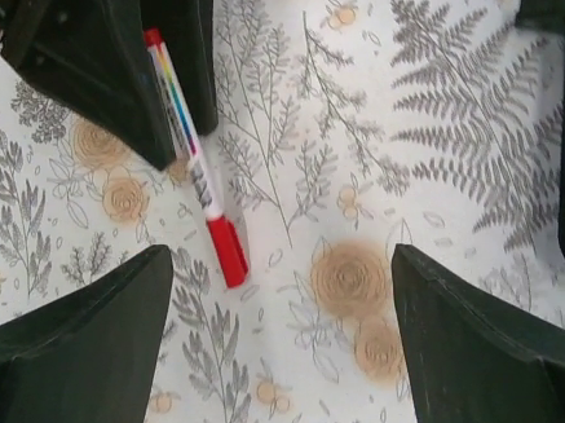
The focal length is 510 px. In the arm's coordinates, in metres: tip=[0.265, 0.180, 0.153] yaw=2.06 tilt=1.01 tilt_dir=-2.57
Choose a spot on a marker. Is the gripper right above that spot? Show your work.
Marker: at (202, 186)
Spot straight below the gripper: (314, 258)
Offset right in the picture ≈ -0.057 m
Offset up in the picture ≈ 0.037 m
Picture right, in the arm's axes = (cos(yaw), sin(yaw)) = (cos(2.06), sin(2.06)) = (-0.470, 0.883)
Picture up, in the arm's axes = (-sin(yaw), cos(yaw)) = (-0.883, -0.470)
Move = offset right × picture right + offset up × picture up = -0.057 × (-0.470, 0.883) + 0.037 × (-0.883, -0.470) = (-0.006, -0.068) m
Goal = tip + move = (0.265, 0.180) + (-0.006, -0.068) = (0.259, 0.112) m
Length of the move = √((-0.006)² + (-0.068)²) = 0.068 m
Lined up (within 0.02 m)? 0.068 ≥ 0.02, so no
